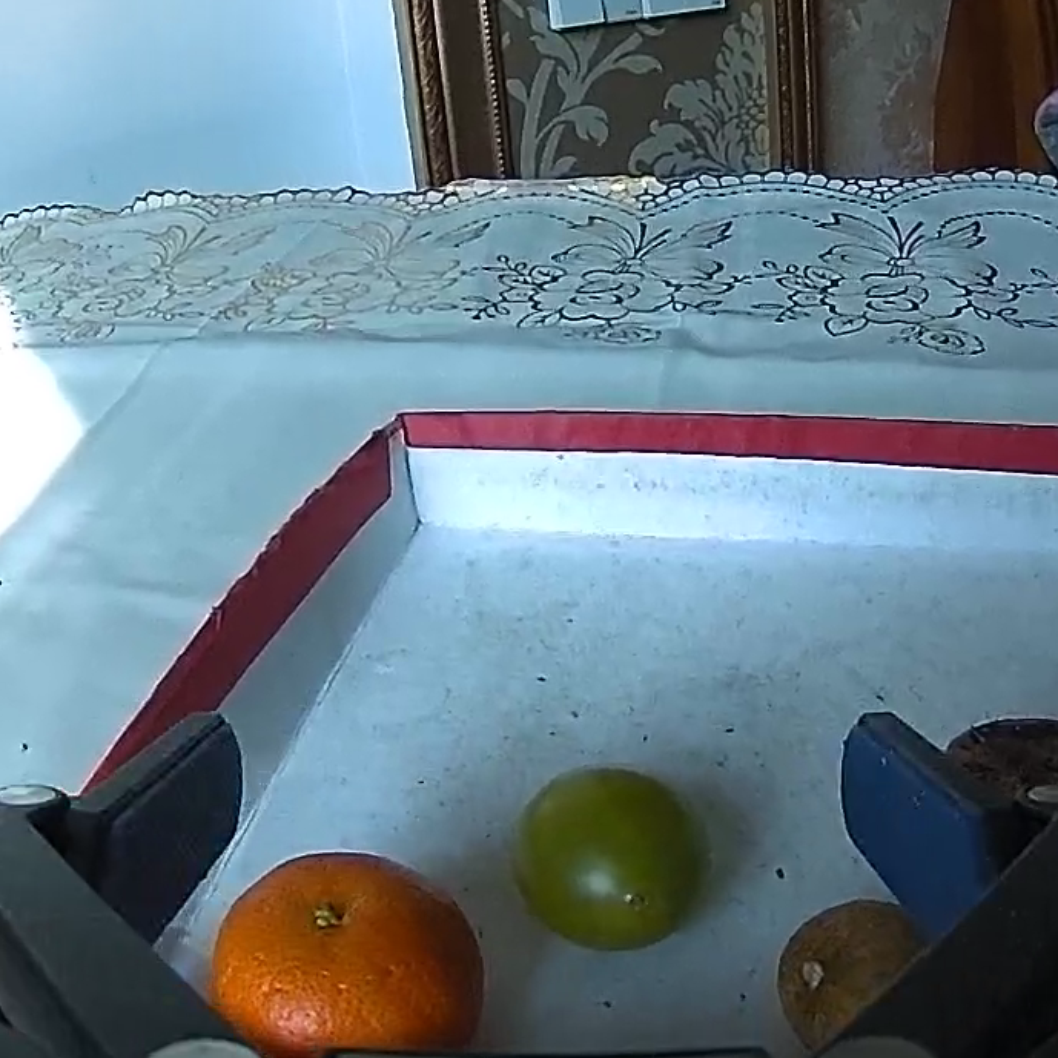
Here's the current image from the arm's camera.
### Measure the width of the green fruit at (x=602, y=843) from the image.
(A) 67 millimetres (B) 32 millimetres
B

